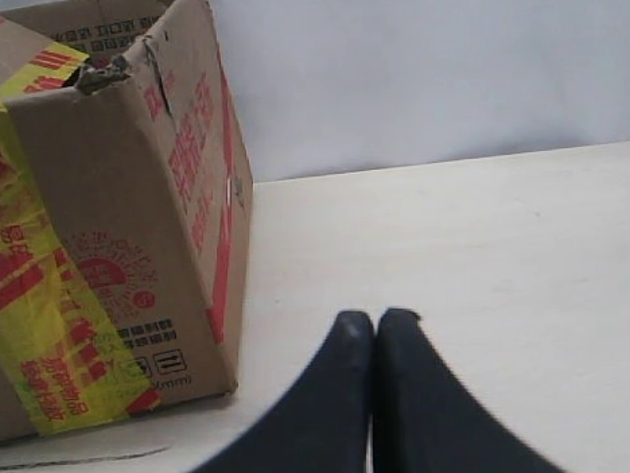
So which is further, the spot at (100, 86) or the spot at (244, 259)? Answer in a sentence.
Between the spot at (100, 86) and the spot at (244, 259), the greater distance from the camera belongs to the spot at (244, 259).

So which is further, the spot at (325, 305) or the taped box at pixel (77, 205)? Answer in a sentence.
Between the spot at (325, 305) and the taped box at pixel (77, 205), the greater distance from the camera belongs to the spot at (325, 305).

So which is further, the spot at (485, 121) or the spot at (31, 441)? Answer in a sentence.
Between the spot at (485, 121) and the spot at (31, 441), the greater distance from the camera belongs to the spot at (485, 121).

So which is further, the spot at (247, 406) or the spot at (69, 84)? Answer in a sentence.
Between the spot at (247, 406) and the spot at (69, 84), the greater distance from the camera belongs to the spot at (247, 406).

What's the length of the vector from the spot at (31, 441) to the taped box at pixel (77, 205) (mm)? Answer in a sentence.
Going straight from the spot at (31, 441) to the taped box at pixel (77, 205) covers 158 mm.

